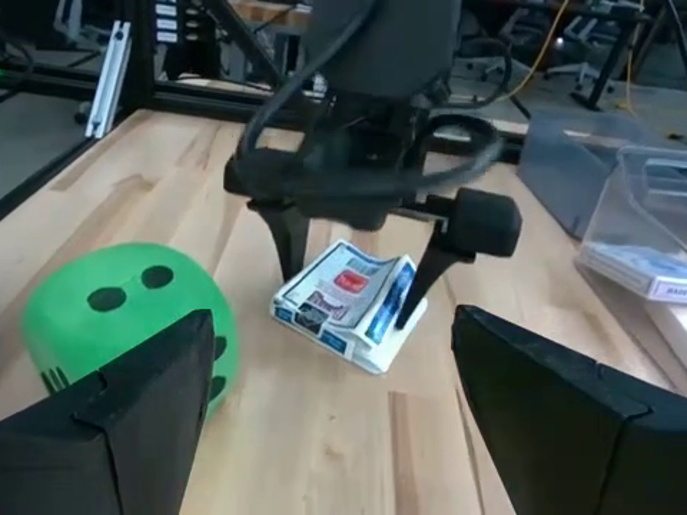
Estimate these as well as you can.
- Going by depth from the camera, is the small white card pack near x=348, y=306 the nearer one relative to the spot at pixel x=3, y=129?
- Yes
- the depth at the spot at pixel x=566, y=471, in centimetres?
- The spot at pixel x=566, y=471 sits 7.4 cm from the camera.
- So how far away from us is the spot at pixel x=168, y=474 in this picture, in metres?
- The camera sees the spot at pixel x=168, y=474 at a depth of 0.076 m.
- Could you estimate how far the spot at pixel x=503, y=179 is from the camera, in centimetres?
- The spot at pixel x=503, y=179 appears at a camera distance of 59.1 cm.
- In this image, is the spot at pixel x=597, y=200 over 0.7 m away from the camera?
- No
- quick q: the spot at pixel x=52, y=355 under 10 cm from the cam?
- No
